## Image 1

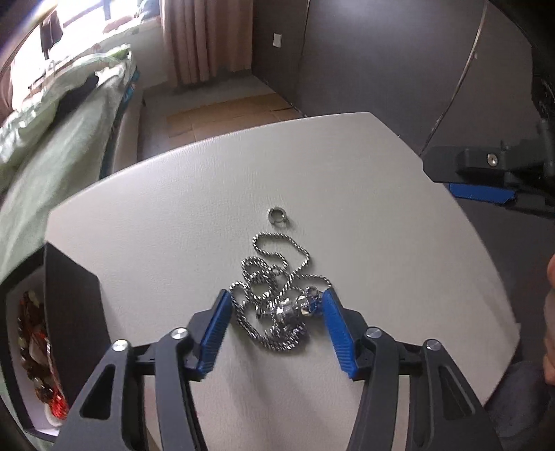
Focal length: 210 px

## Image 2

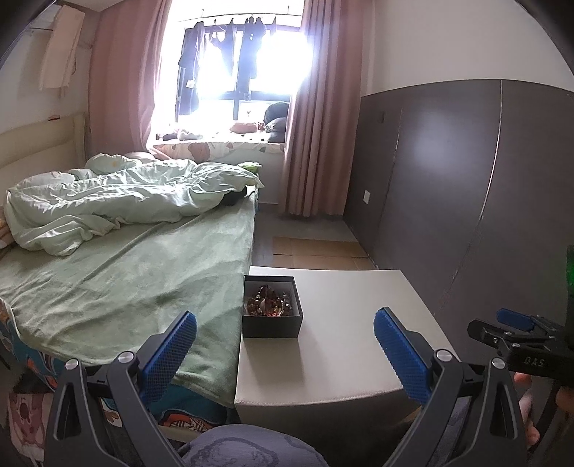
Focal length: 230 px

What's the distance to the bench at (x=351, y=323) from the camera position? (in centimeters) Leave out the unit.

42.3

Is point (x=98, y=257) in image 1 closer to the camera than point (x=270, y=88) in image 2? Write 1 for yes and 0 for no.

1

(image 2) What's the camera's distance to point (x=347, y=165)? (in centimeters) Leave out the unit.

184.9

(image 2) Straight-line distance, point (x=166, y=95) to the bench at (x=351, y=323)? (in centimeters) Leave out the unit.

288.3

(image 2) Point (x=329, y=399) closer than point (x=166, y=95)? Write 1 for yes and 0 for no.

1

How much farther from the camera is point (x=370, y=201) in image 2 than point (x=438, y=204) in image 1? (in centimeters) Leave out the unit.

138.2

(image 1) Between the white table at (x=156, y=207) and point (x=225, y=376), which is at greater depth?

white table at (x=156, y=207)

